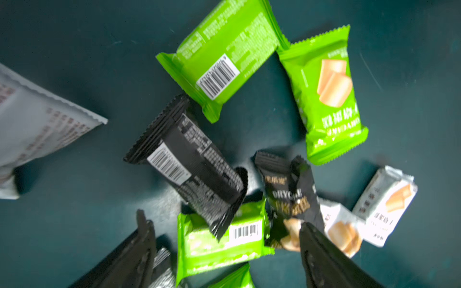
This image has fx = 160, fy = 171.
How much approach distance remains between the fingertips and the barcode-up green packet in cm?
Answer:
1.3 cm
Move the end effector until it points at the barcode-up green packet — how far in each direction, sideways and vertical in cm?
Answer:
left 0.2 cm and down 2.8 cm
